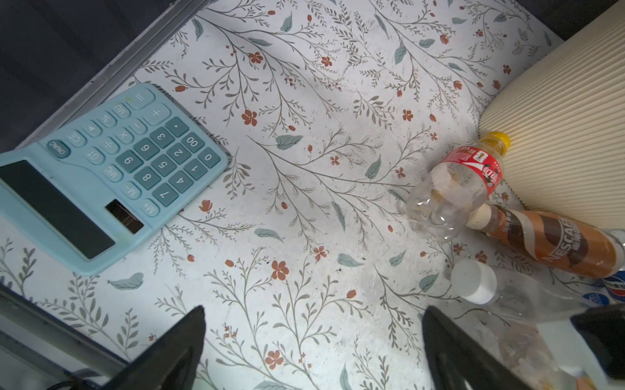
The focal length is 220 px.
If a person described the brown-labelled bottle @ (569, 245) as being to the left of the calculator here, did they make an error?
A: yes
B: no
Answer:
A
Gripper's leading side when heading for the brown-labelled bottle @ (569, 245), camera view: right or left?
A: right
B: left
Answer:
A
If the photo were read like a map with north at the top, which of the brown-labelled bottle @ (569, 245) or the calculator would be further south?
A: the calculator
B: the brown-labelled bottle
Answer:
B
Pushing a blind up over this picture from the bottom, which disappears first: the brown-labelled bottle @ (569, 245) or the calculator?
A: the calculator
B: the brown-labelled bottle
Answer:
B
